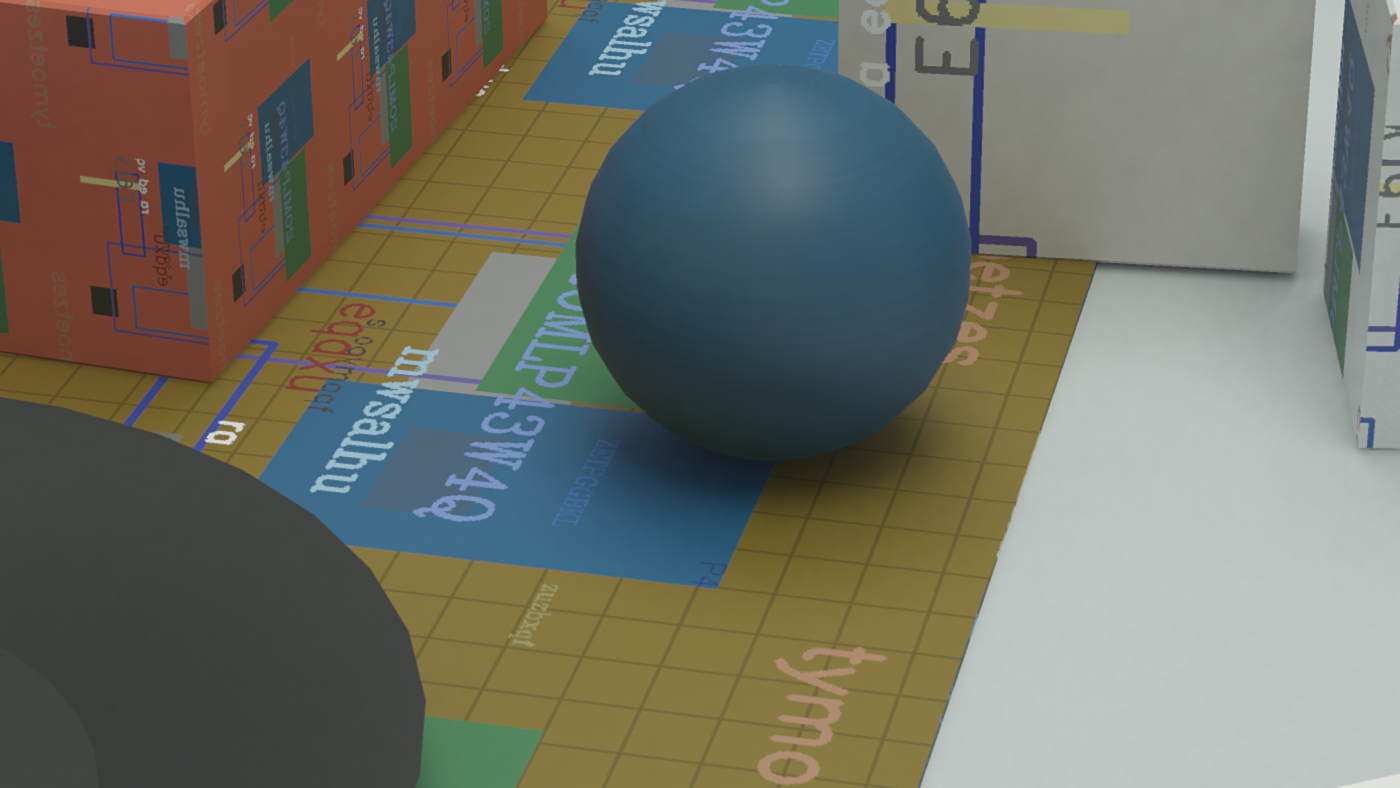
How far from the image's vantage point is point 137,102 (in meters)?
0.66

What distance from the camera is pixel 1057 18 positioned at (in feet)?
2.30

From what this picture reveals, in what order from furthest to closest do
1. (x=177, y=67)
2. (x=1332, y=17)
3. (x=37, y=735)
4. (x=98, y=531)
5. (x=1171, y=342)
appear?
(x=1332, y=17), (x=1171, y=342), (x=177, y=67), (x=98, y=531), (x=37, y=735)

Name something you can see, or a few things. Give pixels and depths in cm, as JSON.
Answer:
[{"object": "ball", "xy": [773, 261], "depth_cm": 61.7}]

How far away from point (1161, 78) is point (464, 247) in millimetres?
135

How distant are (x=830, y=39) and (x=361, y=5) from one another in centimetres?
13.1

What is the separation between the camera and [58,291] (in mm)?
684

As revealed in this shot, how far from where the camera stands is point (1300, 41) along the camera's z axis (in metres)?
0.70

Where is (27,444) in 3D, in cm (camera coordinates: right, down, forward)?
(-11.1, 0.8, 63.4)

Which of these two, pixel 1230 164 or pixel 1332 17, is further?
pixel 1332 17

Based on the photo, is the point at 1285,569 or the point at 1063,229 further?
the point at 1063,229

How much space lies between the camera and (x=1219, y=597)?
2.034 feet

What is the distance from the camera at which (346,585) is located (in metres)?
0.59

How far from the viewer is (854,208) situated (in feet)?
2.03

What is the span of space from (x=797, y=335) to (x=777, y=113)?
0.121 ft

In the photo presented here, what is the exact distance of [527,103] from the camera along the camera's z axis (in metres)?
0.79

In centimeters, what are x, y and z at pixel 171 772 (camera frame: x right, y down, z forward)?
(-7.7, 5.5, 56.1)

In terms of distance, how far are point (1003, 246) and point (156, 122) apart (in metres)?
0.16
